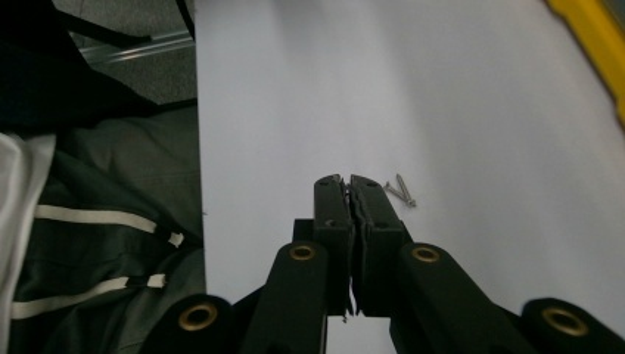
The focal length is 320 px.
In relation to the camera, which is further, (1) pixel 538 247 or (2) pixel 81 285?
(2) pixel 81 285

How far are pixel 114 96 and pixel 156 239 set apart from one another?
0.229 meters

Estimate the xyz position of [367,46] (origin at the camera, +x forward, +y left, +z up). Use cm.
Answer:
(26.2, -4.6, 10.8)

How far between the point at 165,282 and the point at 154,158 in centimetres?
13.7

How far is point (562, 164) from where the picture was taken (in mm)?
204

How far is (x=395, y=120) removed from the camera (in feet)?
0.764

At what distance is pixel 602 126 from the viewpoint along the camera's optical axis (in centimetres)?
20.9

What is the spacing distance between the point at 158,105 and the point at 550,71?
48.3 centimetres

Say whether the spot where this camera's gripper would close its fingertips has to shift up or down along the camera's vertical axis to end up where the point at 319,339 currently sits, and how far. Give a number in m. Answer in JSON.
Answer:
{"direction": "down", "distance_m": 0.017}

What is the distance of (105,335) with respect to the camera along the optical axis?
0.919ft

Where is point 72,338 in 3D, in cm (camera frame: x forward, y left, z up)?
(26.4, 19.8, -13.3)

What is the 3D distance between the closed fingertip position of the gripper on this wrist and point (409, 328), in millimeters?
52

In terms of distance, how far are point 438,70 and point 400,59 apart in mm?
30

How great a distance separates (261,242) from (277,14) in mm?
207

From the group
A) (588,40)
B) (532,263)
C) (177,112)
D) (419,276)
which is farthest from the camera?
(177,112)

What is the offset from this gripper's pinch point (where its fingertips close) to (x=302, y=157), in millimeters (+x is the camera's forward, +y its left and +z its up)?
(120, 15, 23)

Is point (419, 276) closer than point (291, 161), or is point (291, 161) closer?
point (419, 276)

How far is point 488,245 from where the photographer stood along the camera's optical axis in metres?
0.192

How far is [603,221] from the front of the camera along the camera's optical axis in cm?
18.8

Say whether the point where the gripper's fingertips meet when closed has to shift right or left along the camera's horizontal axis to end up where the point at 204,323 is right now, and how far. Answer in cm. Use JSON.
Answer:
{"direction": "left", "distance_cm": 2.7}

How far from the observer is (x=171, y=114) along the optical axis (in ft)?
1.289

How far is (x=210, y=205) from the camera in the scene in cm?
22.8

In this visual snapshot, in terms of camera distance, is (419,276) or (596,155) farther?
(596,155)

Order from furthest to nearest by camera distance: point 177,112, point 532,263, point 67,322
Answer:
point 177,112 > point 67,322 > point 532,263

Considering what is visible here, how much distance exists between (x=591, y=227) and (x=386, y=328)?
13.5 cm

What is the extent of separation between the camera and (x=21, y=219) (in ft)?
0.858

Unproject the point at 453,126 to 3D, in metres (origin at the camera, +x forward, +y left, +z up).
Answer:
(0.225, -0.100, 0.037)
